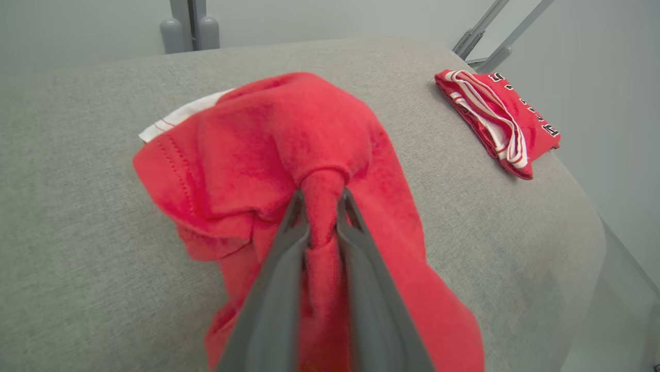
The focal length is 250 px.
Determine whether pixel (x=366, y=74) is positioned farther from the camera than pixel (x=132, y=206).
[A] No
[B] Yes

B

depth of pixel (x=164, y=25) relative to pixel (x=298, y=52), how much more
[A] 23.6 centimeters
[B] 12.6 centimeters

B

Who's farther from the camera here, pixel (x=123, y=273) or pixel (x=212, y=50)?
[A] pixel (x=123, y=273)
[B] pixel (x=212, y=50)

B

Calculate the distance from pixel (x=164, y=25) to pixel (x=212, y=50).
[A] 27.0 centimeters
[B] 269.8 centimeters
[C] 58.2 centimeters
[D] 125.3 centimeters

A

Along the viewing direction, how far away is pixel (x=468, y=130)?
[A] 16.2 centimeters
[B] 34.5 centimeters
[C] 156.8 centimeters
[D] 73.5 centimeters

B

